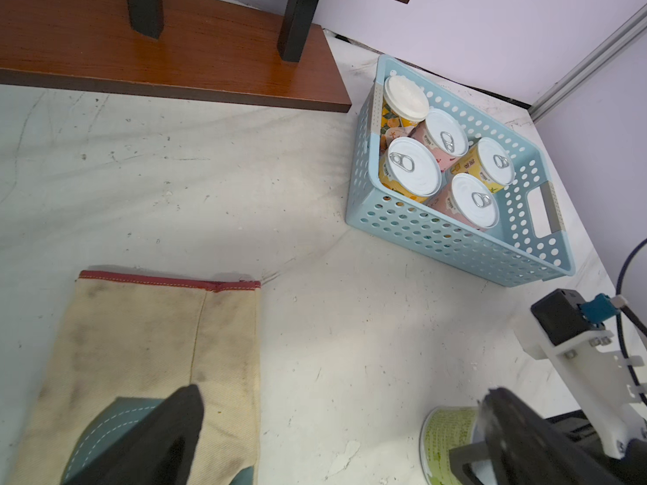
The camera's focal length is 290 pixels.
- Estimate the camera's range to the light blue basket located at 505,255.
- 34.0 cm.
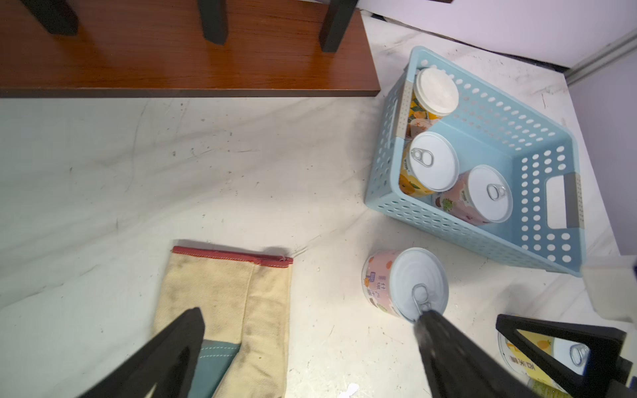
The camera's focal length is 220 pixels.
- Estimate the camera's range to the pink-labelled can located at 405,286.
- 23.9 cm.
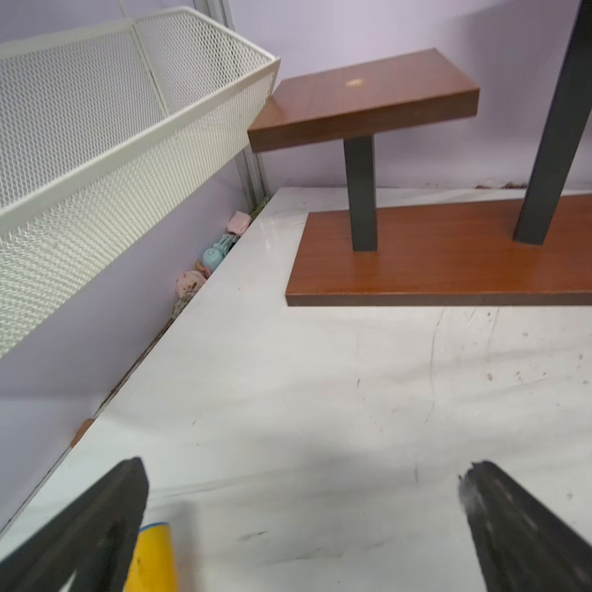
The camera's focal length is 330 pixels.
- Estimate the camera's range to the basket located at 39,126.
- 23.4 cm.
